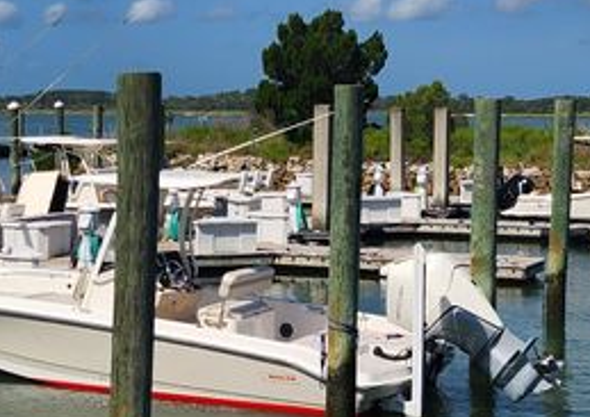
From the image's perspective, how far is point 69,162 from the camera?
98.7 feet

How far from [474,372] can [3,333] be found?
20.0 ft

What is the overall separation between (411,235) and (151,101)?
2451 cm

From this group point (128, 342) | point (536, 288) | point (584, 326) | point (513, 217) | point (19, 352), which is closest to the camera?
point (128, 342)

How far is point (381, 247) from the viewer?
32827 mm

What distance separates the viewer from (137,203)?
9.78 metres

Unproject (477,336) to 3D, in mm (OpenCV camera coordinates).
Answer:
(2143, 1503, 16304)

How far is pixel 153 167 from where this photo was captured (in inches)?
387

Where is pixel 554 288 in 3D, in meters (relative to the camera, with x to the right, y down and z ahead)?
(4.07, 1.25, 21.79)

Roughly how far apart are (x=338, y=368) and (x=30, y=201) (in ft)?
45.5

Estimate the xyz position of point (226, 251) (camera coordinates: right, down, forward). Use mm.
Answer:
(-1405, 888, 28204)

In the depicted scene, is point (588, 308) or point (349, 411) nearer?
point (349, 411)

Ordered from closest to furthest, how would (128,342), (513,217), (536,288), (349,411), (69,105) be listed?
(128,342) → (349,411) → (536,288) → (513,217) → (69,105)

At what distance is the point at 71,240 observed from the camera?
24801 mm

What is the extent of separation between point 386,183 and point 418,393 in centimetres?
2331

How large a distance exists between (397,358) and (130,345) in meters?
6.73

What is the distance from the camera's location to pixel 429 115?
54.4 metres

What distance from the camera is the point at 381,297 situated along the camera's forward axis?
2612 centimetres

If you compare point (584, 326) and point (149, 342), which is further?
point (584, 326)

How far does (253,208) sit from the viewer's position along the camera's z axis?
31.1 m

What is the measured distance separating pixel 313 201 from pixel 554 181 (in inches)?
395

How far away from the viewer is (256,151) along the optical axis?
5329 centimetres
